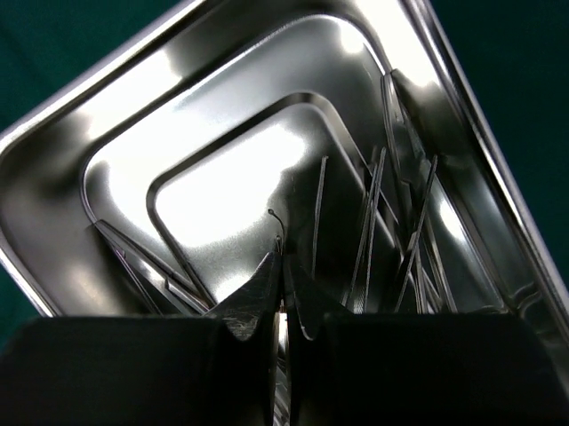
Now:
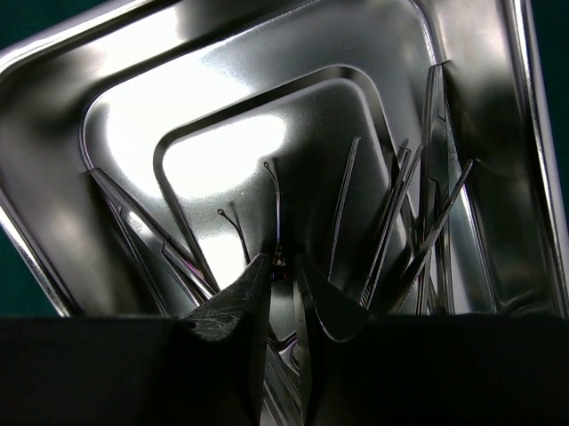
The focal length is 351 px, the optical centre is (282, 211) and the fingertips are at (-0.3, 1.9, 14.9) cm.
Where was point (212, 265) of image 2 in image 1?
[214, 294]
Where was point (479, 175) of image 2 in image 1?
[452, 170]
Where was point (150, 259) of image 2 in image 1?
[158, 298]
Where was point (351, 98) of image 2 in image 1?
[314, 119]
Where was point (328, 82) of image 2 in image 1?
[290, 108]
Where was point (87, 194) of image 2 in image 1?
[94, 246]
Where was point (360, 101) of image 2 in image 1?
[322, 121]
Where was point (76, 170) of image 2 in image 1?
[82, 225]
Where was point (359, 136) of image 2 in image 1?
[326, 155]
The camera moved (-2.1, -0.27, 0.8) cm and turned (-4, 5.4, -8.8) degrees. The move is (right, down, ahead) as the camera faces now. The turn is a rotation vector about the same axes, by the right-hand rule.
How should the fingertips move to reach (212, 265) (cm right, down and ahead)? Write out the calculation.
In image 1: (214, 294)
Lens distortion: small
Without the rotation = (214, 294) rotated by (4, -5.4, 8.8) degrees = (170, 256)
Disparity in x = 170 - 212 = -42 px
Pixels from centre = 170 - 282 = -112 px
Depth = (focal length * move right - pixels from centre * move ahead) / disparity = (351 * (-2.1) - (-112) * 0.8) / (-42) = (-737.1 - (-89.6)) / (-42) = -647.5 / (-42) = 15.4 cm
Right of the camera = (x - centre x) * depth / focal length = (212 - 282) * 15.4 / 351 = -3.1 cm
Down from the camera = (y - centre y) * depth / focal length = (265 - 211) * 15.4 / 351 = 2.4 cm
Offset = (right, down, depth) - fingertips = (-3.1, 2.4, 15.4) - (-0.3, 1.9, 14.9) = (-2.8, 0.5, 0.5) cm
Is that point where the fingertips would close? maybe
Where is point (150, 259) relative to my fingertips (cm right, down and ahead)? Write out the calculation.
In image 1: (158, 298)
Lens distortion: small
Without the rotation = (158, 298) rotated by (4, -5.4, 8.8) degrees = (111, 252)
Disparity in x = 111 - 150 = -39 px
Pixels from centre = 111 - 282 = -171 px
Depth = (focal length * move right - pixels from centre * move ahead) / disparity = (351 * (-2.1) - (-171) * 0.8) / (-39) = (-737.1 - (-136.8)) / (-39) = -600.3 / (-39) = 15.4 cm
Right of the camera = (x - centre x) * depth / focal length = (150 - 282) * 15.4 / 351 = -5.8 cm
Down from the camera = (y - centre y) * depth / focal length = (259 - 211) * 15.4 / 351 = 2.1 cm
Offset = (right, down, depth) - fingertips = (-5.8, 2.1, 15.4) - (-0.3, 1.9, 14.9) = (-5.5, 0.2, 0.5) cm
Is that point where the fingertips would close? no
